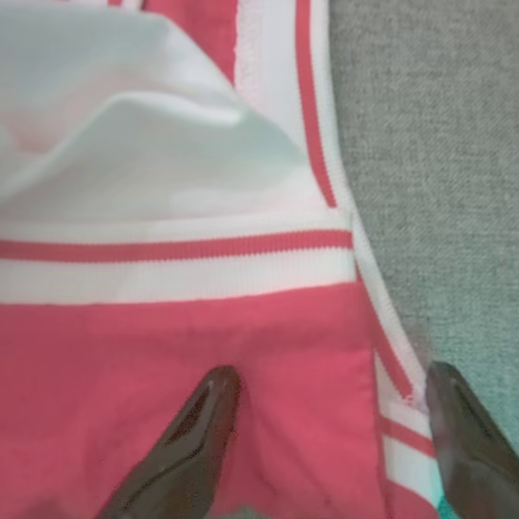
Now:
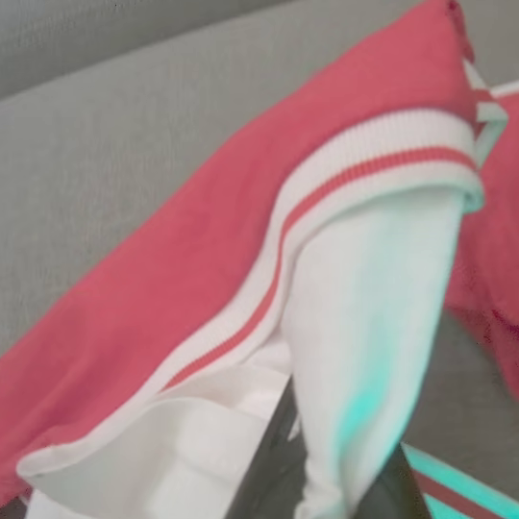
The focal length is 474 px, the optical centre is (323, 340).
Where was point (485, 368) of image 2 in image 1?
out of view
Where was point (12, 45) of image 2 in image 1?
out of view
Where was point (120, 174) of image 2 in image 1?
out of view
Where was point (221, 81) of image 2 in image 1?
out of view
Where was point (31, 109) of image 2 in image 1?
out of view
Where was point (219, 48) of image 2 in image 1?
out of view
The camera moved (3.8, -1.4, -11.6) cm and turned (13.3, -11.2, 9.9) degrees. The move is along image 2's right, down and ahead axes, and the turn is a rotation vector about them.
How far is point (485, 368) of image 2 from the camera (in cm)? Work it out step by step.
Same point in image 1: out of view, so can't triangulate
Estimated depth ≈ 20.9 cm
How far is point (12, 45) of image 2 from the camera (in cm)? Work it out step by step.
Same point in image 1: out of view, so can't triangulate
Estimated depth ≈ 42.8 cm
